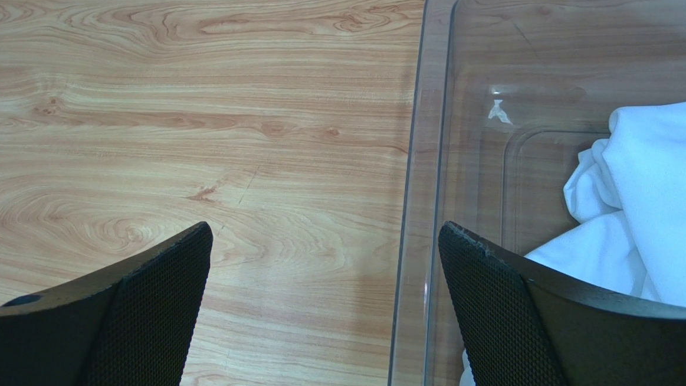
closest to cam between the point at (x=622, y=85) and the white shirt at (x=656, y=196)? -> The white shirt at (x=656, y=196), by the look of it.
closest to cam between the point at (x=533, y=188) and the point at (x=489, y=0)? -> The point at (x=533, y=188), by the look of it.
closest to cam between the point at (x=358, y=322) and the point at (x=91, y=361)? -> The point at (x=91, y=361), by the look of it.
closest to cam between the point at (x=588, y=287) and the point at (x=355, y=16)? -> The point at (x=588, y=287), by the look of it.
Length of the straight line joining the point at (x=91, y=361) and the white shirt at (x=656, y=196)? (in centimeters) -> My estimate is 25 cm.
